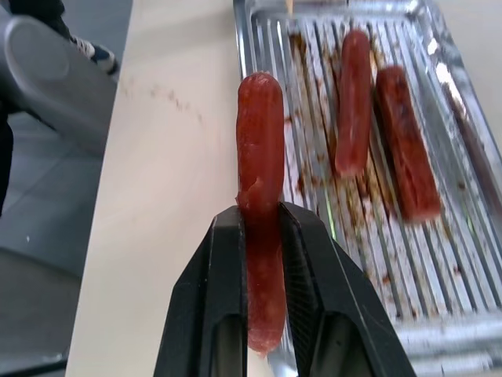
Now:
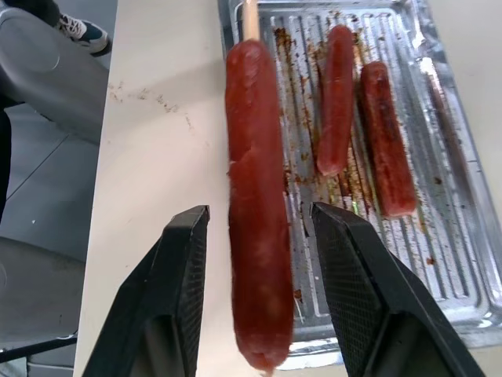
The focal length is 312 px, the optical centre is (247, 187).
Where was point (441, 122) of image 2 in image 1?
[461, 127]
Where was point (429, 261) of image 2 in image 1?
[456, 269]
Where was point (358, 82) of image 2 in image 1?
[374, 86]
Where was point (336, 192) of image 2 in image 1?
[354, 195]
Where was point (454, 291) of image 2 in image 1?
[486, 304]
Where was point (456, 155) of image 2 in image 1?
[479, 160]
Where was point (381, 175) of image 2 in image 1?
[402, 177]
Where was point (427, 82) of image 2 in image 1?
[444, 88]
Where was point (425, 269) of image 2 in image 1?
[452, 278]
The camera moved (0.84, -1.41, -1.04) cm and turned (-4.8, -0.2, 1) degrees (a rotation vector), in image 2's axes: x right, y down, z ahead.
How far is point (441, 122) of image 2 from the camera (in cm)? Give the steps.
Same point in image 1: (461, 127)
Lens distortion: small
With the camera's turn undone = (461, 127) rotated by (4.8, 0.2, -1) degrees = (466, 95)
Parallax in y = 95 - 122 = -27 px
Pixels from centre = 95 - 187 = -92 px
Depth = (focal length × move down - pixels from centre × move ahead) / parallax = (312 × (-1.41) - (-92) × (-1.04)) / (-27) = (-439.92 - 95.68) / (-27) = -535.6 / (-27) = 19.8 cm
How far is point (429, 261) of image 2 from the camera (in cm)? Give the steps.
Same point in image 1: (456, 269)
Lens distortion: small
With the camera's turn undone = (456, 269) rotated by (4.8, 0.2, -1) degrees = (455, 238)
Parallax in x = 455 - 429 = 26 px
Pixels from centre = 455 - 247 = 208 px
Depth = (focal length × move right - pixels from centre × move ahead) / parallax = (312 × 0.84 - 208 × (-1.04)) / 26 = (262.08 - (-216.32)) / 26 = 478.4 / 26 = 18.4 cm
